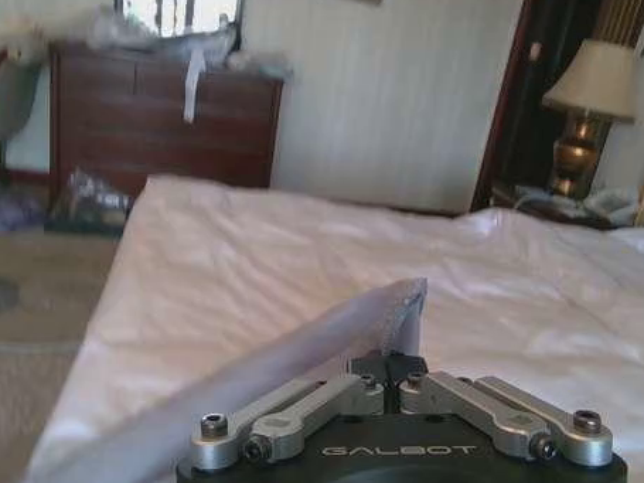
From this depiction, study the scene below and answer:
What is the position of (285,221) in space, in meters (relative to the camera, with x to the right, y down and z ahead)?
(-0.100, -0.055, 1.559)

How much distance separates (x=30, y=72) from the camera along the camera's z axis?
2.938m

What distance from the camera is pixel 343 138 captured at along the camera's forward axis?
3.776m

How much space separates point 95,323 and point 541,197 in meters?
2.177

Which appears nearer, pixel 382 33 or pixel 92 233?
pixel 92 233

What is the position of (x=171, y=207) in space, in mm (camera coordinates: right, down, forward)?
(-394, -90, 1496)

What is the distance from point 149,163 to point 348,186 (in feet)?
4.556

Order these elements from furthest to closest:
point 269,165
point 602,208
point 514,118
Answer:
point 514,118
point 269,165
point 602,208

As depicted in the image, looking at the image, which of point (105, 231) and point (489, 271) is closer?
point (489, 271)

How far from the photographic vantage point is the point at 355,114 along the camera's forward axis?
3.734 metres

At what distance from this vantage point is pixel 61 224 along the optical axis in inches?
112.09

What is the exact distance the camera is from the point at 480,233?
189.6cm

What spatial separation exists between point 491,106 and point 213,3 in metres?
1.994

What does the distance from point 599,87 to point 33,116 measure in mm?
3071

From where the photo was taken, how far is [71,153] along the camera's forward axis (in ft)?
9.881

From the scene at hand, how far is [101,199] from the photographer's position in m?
3.066

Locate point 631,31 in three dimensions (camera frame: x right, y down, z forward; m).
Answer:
(1.536, -1.039, 2.663)

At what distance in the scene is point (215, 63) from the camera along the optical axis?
3024mm

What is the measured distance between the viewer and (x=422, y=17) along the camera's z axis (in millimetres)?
3588

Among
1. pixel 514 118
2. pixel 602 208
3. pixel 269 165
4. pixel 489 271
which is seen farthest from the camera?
pixel 514 118

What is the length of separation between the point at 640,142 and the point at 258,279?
222.8 cm

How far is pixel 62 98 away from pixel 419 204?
2.385m

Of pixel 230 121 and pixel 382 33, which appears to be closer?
pixel 230 121
